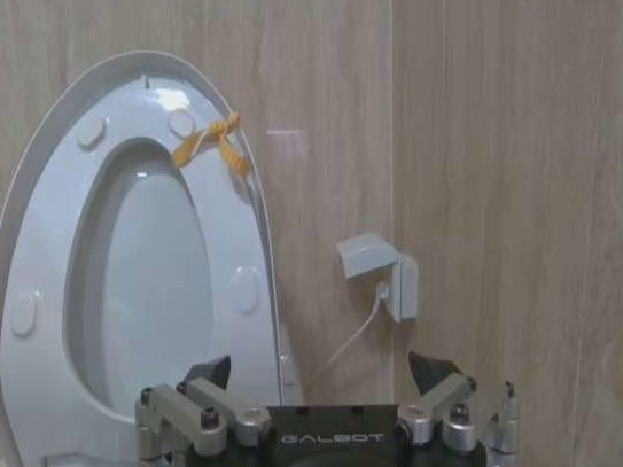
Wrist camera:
How far apart, point to point, are the spot at <271, 352> and the lid at <52, 156>? (in mm)
Answer: My estimate is 388 mm.
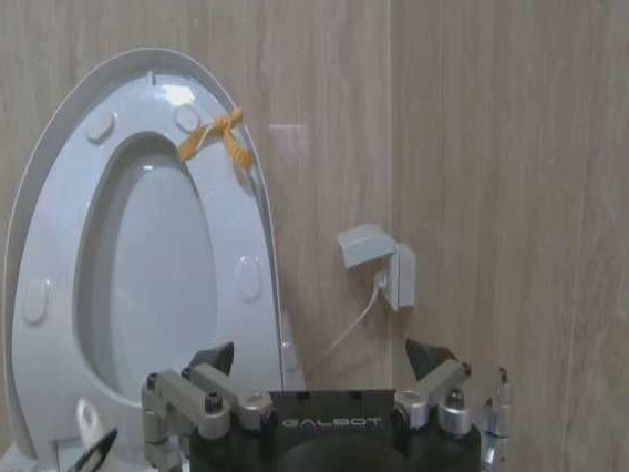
How far apart, point to point, are the spot at <361, 296> and the lid at <145, 259>? (in mm)
Answer: My estimate is 505 mm.
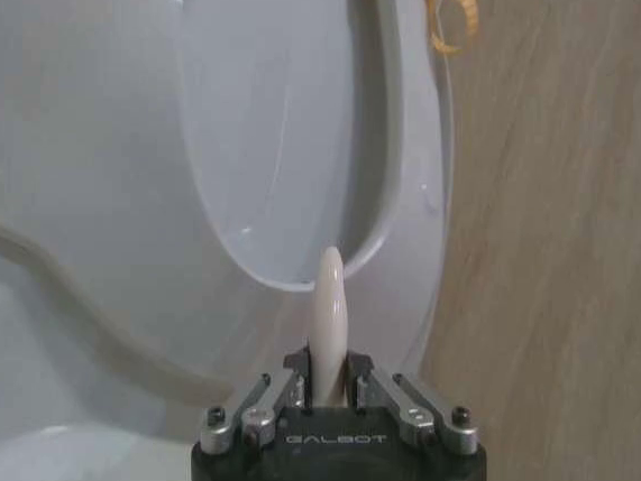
How far apart, point to point, are the spot at <102, 304> and the spot at <549, 114>? (in mm)
Answer: My estimate is 712 mm.
